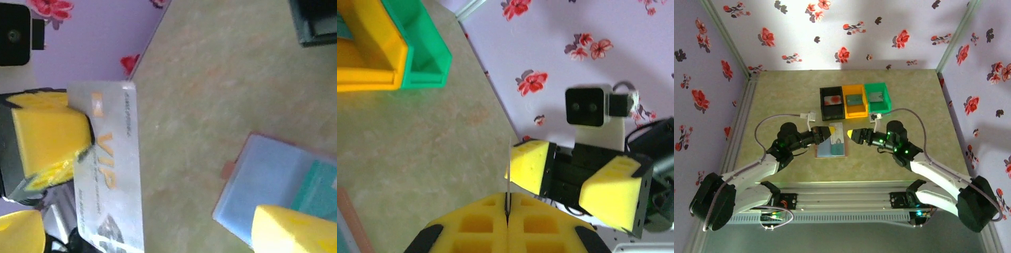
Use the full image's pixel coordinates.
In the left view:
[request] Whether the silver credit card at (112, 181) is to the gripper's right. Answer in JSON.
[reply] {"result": false}
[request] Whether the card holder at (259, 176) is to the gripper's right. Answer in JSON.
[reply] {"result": true}
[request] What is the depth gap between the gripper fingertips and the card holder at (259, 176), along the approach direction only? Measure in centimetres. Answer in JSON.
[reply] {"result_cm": 16.6}
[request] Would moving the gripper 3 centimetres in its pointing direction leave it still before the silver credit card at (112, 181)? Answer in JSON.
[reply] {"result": true}
